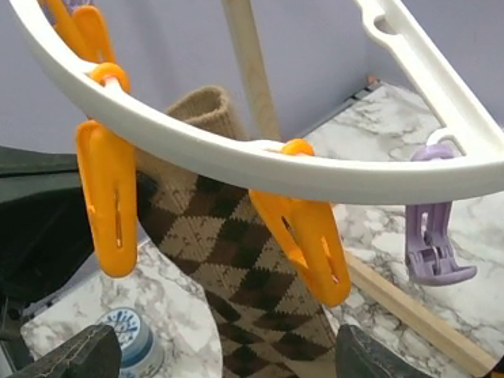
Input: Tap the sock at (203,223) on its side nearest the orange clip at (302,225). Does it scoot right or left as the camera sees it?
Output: left
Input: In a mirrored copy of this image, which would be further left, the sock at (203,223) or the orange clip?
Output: the orange clip
